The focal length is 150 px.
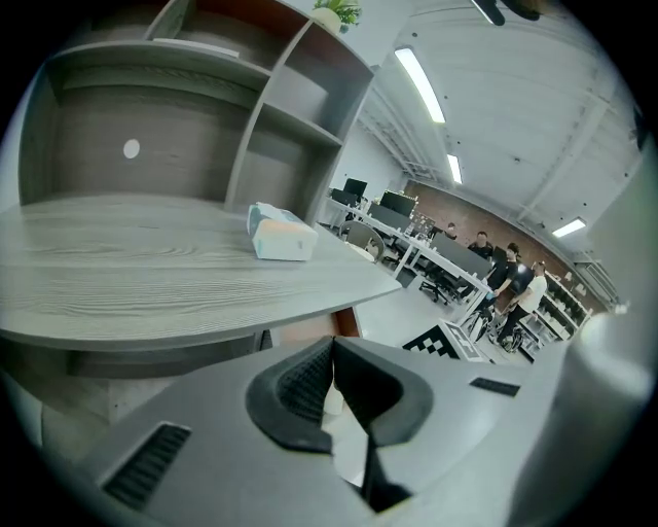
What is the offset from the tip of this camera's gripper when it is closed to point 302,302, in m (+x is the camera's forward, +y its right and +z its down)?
(0.056, -0.037, -0.011)

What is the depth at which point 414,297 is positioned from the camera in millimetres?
2243

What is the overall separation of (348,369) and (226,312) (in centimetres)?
10.6

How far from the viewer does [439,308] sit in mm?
2238

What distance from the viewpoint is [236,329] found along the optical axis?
107 millimetres

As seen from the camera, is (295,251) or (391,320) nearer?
(295,251)

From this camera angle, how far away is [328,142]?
37.9 centimetres

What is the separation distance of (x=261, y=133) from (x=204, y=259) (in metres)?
0.41

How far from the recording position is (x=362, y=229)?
1680 millimetres

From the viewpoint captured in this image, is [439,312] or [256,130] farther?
[439,312]

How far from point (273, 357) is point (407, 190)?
5.81 meters

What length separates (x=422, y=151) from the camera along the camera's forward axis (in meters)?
2.84

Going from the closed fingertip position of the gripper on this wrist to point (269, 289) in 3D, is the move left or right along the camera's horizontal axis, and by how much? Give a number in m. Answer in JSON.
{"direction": "left", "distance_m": 0.073}

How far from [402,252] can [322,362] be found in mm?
3234

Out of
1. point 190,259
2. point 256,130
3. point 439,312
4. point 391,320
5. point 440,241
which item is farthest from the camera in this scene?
point 439,312

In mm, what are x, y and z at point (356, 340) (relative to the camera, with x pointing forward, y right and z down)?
(98, 18, 52)

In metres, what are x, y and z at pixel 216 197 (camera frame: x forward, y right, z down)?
(0.366, -0.321, -0.190)

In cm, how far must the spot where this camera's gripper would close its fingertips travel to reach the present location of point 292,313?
5.6

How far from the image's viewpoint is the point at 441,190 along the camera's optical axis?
3843 mm

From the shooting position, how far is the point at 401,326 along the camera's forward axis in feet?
4.92

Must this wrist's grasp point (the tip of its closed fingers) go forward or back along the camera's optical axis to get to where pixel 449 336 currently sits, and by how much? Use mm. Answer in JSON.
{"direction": "forward", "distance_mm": 25}

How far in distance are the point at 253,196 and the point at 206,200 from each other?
141 millimetres

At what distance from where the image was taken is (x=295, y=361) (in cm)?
7.3

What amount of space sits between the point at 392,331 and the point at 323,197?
1426 millimetres

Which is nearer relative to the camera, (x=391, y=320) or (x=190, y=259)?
(x=190, y=259)

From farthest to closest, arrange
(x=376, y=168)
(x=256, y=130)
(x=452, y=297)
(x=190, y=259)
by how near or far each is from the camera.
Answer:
(x=376, y=168)
(x=452, y=297)
(x=256, y=130)
(x=190, y=259)

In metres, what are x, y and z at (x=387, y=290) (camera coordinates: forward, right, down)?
(0.279, 0.109, 0.052)
